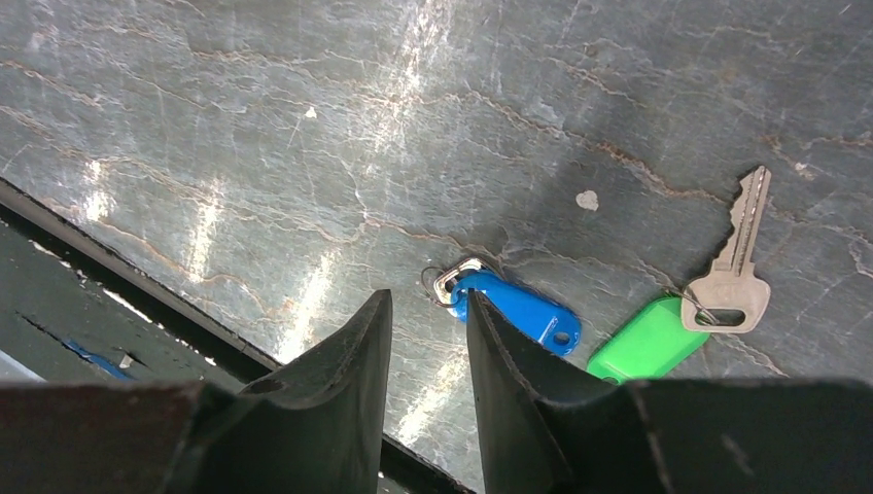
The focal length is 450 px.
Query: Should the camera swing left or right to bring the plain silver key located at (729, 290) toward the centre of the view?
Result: right
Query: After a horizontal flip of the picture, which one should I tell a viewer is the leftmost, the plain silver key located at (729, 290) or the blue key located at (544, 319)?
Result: the plain silver key
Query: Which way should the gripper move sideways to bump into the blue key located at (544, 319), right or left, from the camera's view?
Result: right
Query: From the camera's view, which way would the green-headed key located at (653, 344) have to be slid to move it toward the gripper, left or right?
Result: left
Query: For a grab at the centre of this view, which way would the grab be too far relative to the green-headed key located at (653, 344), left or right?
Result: left
